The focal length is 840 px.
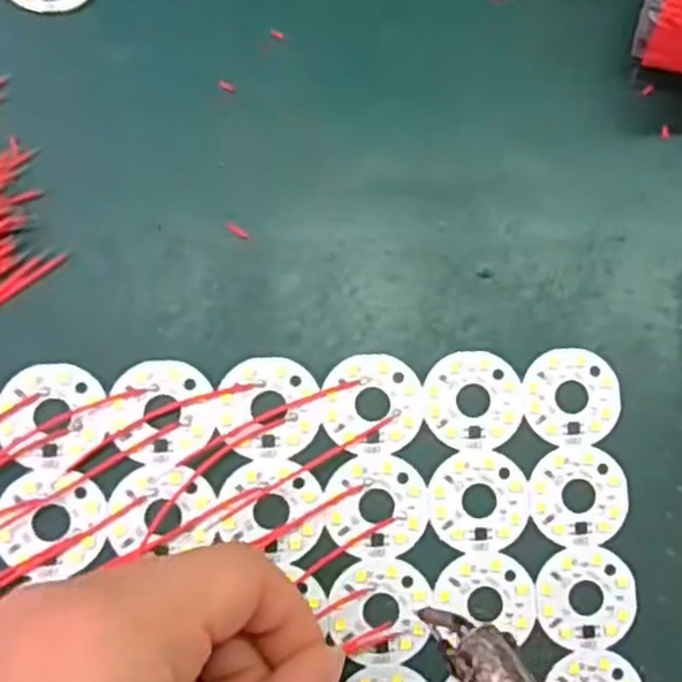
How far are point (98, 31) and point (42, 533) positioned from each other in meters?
0.15

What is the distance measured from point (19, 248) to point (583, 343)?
0.17 meters

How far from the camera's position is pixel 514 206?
27.1 cm

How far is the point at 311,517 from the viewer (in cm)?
25.0

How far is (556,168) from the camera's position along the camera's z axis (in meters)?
0.27

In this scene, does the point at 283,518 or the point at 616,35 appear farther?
the point at 616,35

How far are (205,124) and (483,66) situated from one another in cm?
9.1

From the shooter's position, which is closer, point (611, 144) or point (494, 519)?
point (494, 519)

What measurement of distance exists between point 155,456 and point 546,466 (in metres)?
0.12

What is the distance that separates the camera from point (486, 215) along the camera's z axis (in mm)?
270

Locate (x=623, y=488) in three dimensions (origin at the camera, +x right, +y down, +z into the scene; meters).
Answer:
(0.087, 0.045, 0.246)

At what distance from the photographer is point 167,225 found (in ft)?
0.90

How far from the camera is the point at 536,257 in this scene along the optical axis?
0.27 m

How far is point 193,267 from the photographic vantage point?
27.0 cm

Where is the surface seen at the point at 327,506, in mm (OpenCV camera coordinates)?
(-3, 50, 250)

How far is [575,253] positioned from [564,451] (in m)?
0.07

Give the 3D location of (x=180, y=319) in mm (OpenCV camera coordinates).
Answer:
(-46, -5, 266)

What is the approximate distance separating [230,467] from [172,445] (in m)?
0.02

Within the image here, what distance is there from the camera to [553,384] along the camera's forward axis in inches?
10.06

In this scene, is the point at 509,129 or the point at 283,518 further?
the point at 509,129

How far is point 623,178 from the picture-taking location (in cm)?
27.2
